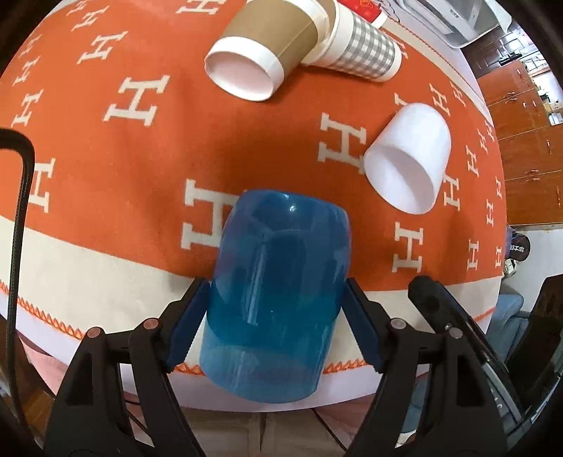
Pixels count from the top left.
**How far apart are the surface at <320, 166> and the brown paper cup at pixel <264, 49> in real space, point to point?**
That's roughly 3.7 inches.

**Is the surface at <349, 346> nearer than 9.3 inches to the camera or not? Yes or no?**
yes

**what depth is the white cup at pixel <408, 158> at**
It's roughly 4.8 inches from the lens.

**the camera and the surface at <317, 53> less than 3 inches apart? Yes or no?**
no

